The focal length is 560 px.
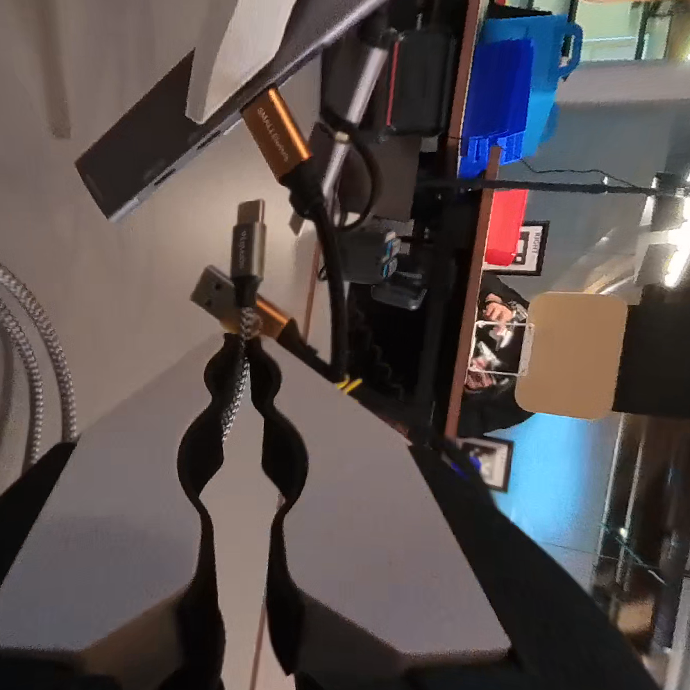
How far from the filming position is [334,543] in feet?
0.251

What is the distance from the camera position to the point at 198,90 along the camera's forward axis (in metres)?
0.145

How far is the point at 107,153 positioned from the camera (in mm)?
161

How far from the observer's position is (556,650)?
0.067m

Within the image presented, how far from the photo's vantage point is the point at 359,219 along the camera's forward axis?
1.825ft

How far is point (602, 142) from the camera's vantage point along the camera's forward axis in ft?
12.863

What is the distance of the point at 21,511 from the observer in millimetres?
74

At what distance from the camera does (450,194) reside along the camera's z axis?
180.6cm

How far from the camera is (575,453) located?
380.8 cm
